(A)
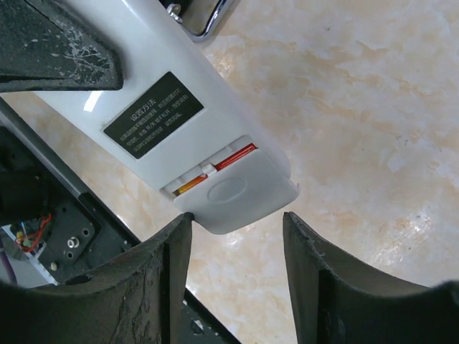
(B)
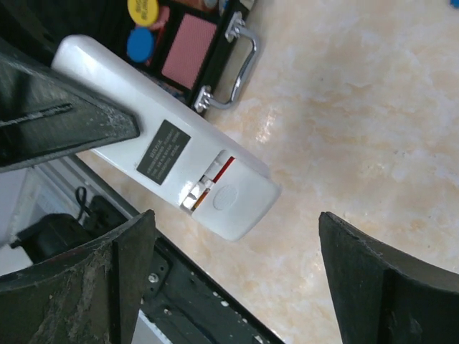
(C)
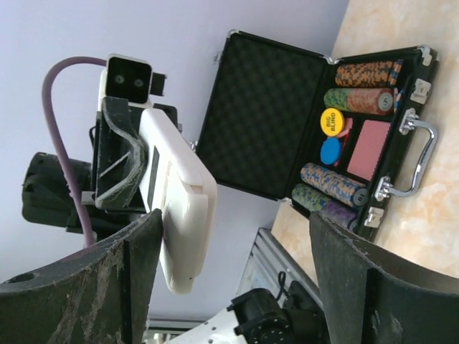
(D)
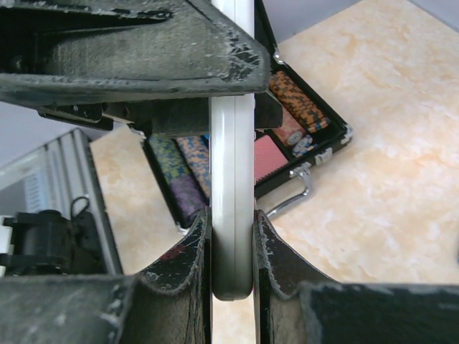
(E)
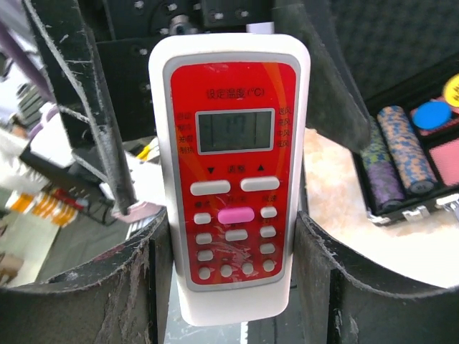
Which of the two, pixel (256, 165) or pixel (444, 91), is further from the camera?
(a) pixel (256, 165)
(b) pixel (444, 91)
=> (b)
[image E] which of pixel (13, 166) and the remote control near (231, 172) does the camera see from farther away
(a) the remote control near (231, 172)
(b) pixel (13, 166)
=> (b)
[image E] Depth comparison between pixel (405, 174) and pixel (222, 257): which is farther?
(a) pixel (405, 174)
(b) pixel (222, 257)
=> (a)
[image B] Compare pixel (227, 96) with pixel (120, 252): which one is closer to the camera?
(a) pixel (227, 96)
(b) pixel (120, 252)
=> (b)
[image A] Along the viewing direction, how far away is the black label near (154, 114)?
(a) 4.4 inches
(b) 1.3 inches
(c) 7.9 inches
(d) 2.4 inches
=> (a)
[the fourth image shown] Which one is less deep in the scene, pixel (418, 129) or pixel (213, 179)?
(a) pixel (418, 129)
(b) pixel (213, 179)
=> (b)
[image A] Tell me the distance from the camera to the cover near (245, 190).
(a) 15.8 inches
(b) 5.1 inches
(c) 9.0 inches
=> (b)
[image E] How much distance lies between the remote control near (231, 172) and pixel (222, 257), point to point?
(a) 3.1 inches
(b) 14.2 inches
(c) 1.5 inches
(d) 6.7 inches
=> (c)
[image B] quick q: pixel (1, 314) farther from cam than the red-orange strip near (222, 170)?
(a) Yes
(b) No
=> (b)
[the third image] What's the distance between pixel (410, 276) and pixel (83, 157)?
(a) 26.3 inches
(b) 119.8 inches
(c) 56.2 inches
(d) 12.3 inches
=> (a)
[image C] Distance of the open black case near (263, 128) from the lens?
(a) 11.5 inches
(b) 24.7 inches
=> (b)
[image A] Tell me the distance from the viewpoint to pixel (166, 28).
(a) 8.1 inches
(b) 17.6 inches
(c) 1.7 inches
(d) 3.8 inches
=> (d)
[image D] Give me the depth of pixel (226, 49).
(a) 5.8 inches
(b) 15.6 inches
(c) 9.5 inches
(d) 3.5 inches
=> (d)
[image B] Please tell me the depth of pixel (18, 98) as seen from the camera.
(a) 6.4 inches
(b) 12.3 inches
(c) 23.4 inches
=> (a)
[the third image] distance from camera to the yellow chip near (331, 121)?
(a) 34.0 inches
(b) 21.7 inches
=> (b)
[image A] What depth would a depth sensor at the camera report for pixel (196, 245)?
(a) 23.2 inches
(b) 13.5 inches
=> (b)
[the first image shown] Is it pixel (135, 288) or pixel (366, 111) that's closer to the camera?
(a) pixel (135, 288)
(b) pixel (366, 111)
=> (a)
